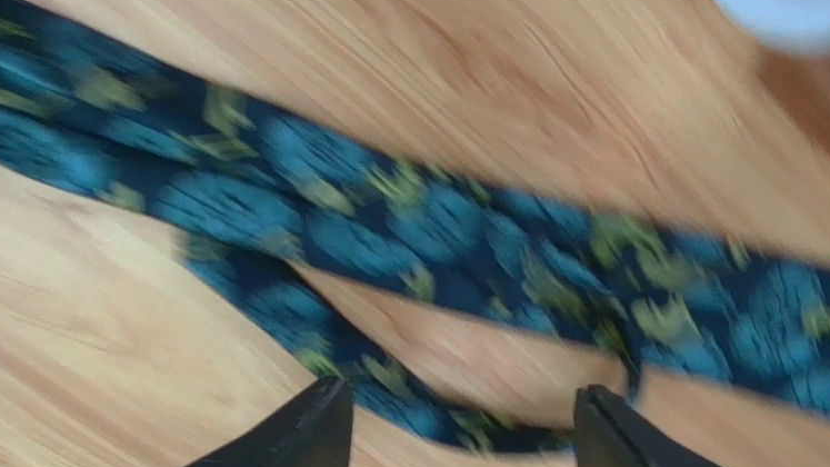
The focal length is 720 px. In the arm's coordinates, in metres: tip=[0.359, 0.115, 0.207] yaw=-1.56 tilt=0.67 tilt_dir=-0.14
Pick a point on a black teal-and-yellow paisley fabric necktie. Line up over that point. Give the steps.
Black teal-and-yellow paisley fabric necktie: pixel (147, 138)
Where the gripper would land: (418, 261)
Offset right in the image: about -0.113 m
Offset up in the image: about 0.056 m
Image right, in the arm's axes = (cos(yaw), sin(yaw)) = (cos(-1.56), sin(-1.56)) = (0.011, -1.000)
Image up, in the arm's axes = (-sin(yaw), cos(yaw)) = (1.000, 0.011)
Move = offset right * image right + offset up * image up = -0.113 * (0.011, -1.000) + 0.056 * (1.000, 0.011) = (0.055, 0.114) m
Goal = tip + move = (0.359, 0.115) + (0.055, 0.114) = (0.414, 0.229) m
Length of the move = sqrt(0.055^2 + 0.114^2) = 0.127 m
Lined up before the move (within 0.02 m)? 0.127 >= 0.02, so no
